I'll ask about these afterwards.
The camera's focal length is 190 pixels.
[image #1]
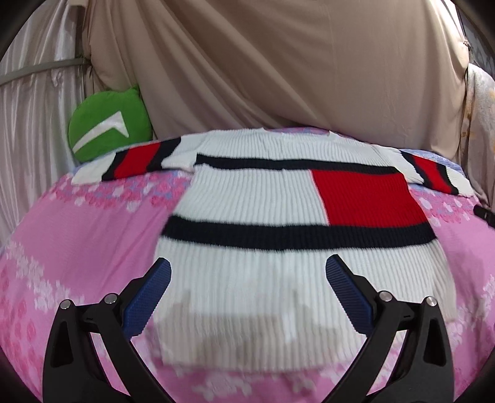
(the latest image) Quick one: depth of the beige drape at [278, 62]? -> The range from the camera to the beige drape at [278, 62] is 14.9 inches.
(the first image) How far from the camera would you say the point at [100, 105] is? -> The point at [100, 105] is at a depth of 17.8 inches.
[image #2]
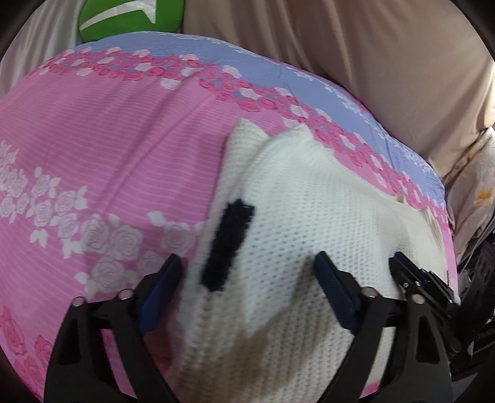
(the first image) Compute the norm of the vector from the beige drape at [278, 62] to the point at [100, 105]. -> Taking depth into account, the beige drape at [278, 62] and the point at [100, 105] are 23.2 inches apart.
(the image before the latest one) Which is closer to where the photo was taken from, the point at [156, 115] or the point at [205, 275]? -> Depth-wise, of the point at [156, 115] and the point at [205, 275], the nearer is the point at [205, 275].
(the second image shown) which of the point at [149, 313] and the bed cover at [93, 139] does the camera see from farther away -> Ranking the point at [149, 313] and the bed cover at [93, 139] by depth, the farther comes out as the bed cover at [93, 139].
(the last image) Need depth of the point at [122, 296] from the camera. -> Along the camera's viewing axis, the point at [122, 296] is 2.5 inches out.
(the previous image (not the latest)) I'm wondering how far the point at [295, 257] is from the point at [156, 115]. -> The distance from the point at [156, 115] to the point at [295, 257] is 23.8 inches.
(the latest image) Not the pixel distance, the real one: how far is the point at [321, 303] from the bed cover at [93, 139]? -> Straight-line distance, the point at [321, 303] to the bed cover at [93, 139]: 9.0 inches.
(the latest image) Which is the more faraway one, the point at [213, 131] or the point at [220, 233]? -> Ranking the point at [213, 131] and the point at [220, 233] by depth, the farther comes out as the point at [213, 131].
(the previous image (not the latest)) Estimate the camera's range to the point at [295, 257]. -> Seen from the camera, the point at [295, 257] lies at a depth of 8.3 inches.
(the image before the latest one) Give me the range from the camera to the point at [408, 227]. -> The camera sees the point at [408, 227] at a depth of 8.7 inches.
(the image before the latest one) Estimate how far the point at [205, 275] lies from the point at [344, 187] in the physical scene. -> Taking depth into account, the point at [344, 187] and the point at [205, 275] are 10.4 inches apart.
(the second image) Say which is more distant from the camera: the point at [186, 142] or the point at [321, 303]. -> Of the point at [186, 142] and the point at [321, 303], the one with the larger depth is the point at [186, 142].
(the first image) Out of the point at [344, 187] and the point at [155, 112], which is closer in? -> Comparing the point at [344, 187] with the point at [155, 112], the nearer to the camera is the point at [344, 187].
